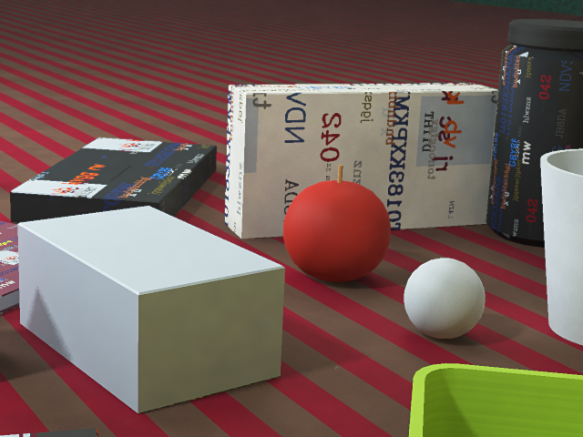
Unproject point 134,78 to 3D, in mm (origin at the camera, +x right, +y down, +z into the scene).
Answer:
(-206, -184, 1380)

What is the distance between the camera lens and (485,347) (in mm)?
513

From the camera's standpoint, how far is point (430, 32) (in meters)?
2.30

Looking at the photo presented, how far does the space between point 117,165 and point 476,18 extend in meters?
2.16

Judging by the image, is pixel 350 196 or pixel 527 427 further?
pixel 350 196

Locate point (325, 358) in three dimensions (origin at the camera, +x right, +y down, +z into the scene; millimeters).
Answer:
(16, 65, 491)

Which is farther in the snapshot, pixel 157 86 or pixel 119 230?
pixel 157 86

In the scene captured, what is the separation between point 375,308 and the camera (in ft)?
1.84

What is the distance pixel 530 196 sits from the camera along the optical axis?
0.68m

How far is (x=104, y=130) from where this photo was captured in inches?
40.05

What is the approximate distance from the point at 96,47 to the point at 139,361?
4.474ft

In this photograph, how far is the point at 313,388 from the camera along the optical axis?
18.01 inches

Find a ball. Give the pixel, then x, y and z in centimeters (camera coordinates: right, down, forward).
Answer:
(444,298), at (7.3, 3.8, 50.0)

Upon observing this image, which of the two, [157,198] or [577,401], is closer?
[577,401]

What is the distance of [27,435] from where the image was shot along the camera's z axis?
1.142 feet

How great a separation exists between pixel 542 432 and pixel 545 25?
34.2 cm

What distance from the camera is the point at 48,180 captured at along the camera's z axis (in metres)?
0.71

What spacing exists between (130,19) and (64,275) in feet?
6.19
